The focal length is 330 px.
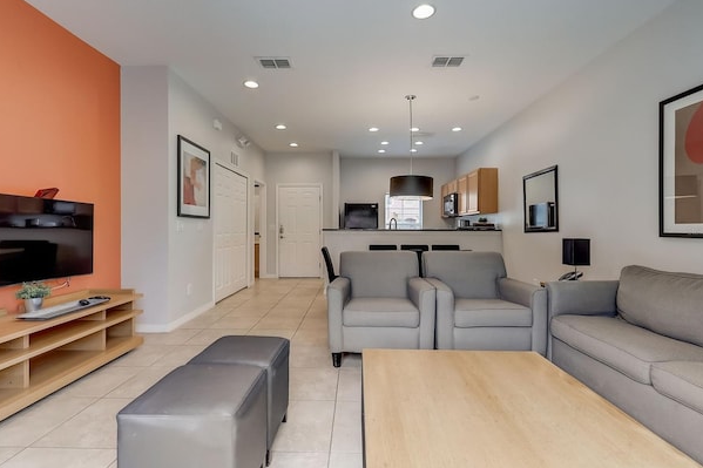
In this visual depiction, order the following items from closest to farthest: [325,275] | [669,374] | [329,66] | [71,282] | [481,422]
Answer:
[481,422] → [669,374] → [71,282] → [329,66] → [325,275]

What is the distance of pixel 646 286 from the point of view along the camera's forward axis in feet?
7.09

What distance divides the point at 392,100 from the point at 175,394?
4045mm

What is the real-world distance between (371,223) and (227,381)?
6.46 metres

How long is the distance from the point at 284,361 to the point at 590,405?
141cm

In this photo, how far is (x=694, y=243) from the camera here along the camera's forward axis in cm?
227

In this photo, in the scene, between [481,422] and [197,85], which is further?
[197,85]

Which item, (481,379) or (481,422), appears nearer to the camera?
(481,422)

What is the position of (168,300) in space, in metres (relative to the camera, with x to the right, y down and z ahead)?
(-1.94, 0.71, 3.54)

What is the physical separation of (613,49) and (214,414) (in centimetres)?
410

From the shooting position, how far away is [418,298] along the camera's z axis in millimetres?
2674

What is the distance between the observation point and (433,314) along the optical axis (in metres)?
2.60

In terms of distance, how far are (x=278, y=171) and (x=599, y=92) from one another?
583 centimetres

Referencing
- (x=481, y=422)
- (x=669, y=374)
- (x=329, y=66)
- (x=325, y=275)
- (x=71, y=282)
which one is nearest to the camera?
(x=481, y=422)

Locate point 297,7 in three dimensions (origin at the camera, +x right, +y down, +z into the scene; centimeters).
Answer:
(-41, -173, 252)

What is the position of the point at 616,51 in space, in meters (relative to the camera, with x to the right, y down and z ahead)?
(2.38, -1.65, 2.95)

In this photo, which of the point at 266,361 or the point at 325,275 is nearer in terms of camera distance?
the point at 266,361

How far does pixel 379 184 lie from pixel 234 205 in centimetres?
359

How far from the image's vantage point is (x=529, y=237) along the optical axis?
452 cm

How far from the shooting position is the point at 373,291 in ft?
10.5

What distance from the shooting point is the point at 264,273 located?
7338 mm

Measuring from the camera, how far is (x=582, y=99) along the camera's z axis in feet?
11.2

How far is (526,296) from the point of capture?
8.66 ft
